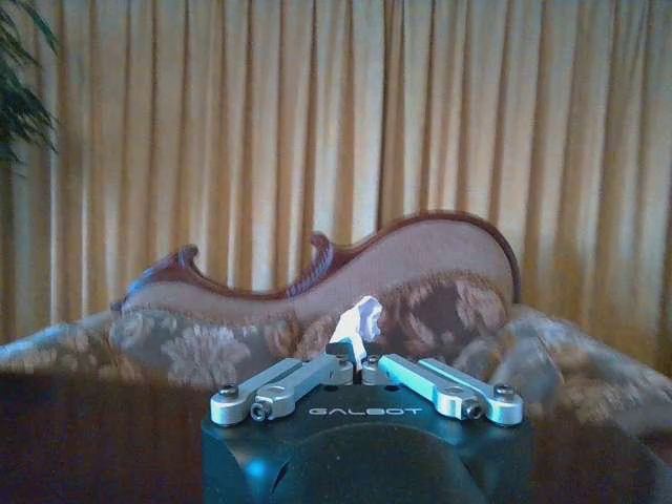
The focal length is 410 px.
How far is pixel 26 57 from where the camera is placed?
1.838m

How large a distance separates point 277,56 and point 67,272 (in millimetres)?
1730

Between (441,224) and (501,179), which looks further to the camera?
(501,179)

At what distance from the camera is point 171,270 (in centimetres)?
175.9

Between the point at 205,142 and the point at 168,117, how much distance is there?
257mm

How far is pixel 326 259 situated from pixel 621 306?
1.625 metres

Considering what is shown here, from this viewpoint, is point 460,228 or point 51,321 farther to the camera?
point 51,321

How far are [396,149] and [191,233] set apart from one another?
1.225m

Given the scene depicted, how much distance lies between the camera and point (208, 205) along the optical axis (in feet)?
7.465

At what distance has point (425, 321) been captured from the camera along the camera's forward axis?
1.387m

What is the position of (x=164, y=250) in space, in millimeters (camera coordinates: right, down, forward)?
(-952, -19, 2338)

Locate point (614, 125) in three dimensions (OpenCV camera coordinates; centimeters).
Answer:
(145.4, -65.9, 208.9)

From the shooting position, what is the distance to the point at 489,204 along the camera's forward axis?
2.185 metres

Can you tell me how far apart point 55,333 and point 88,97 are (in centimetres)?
151.3

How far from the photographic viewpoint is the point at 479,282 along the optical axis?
140.4 cm

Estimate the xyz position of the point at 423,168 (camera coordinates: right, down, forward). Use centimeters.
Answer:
(49.4, -45.7, 220.1)

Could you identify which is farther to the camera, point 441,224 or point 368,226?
point 368,226

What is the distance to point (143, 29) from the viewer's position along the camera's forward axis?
7.367 feet

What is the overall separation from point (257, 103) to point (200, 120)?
33.6 cm

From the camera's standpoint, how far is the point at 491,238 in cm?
162.3

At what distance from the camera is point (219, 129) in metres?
2.246
